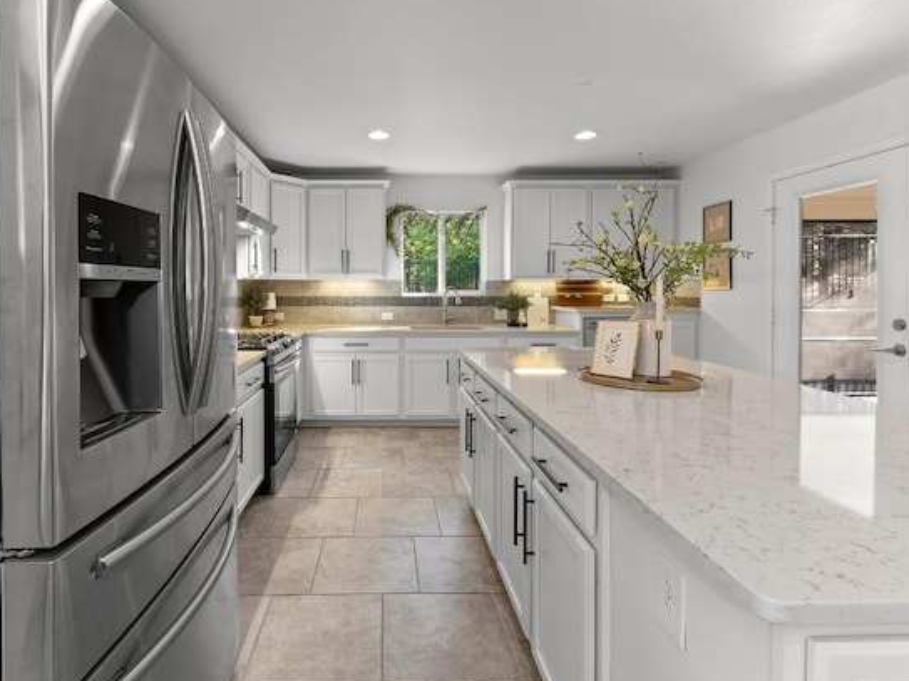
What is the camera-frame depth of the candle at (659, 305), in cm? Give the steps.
Edges: (659, 274), (659, 330)
Actual size parallel to the image plane ≈ 19.0 cm
Size in pixels = 330 - 274 = 56 px
Focal length ≈ 590 px
Depth = focal length * actual size / size in pixels = 590 * 19.0 / 56 = 200.2 cm
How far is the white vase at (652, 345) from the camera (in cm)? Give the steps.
Edges: (651, 301), (653, 378)
Actual size parallel to the image plane ≈ 27.5 cm
Size in pixels = sqrt((653 - 651)^2 + (378 - 301)^2) = 77 px
Depth = focal length * actual size / size in pixels = 590 * 27.5 / 77 = 210.7 cm
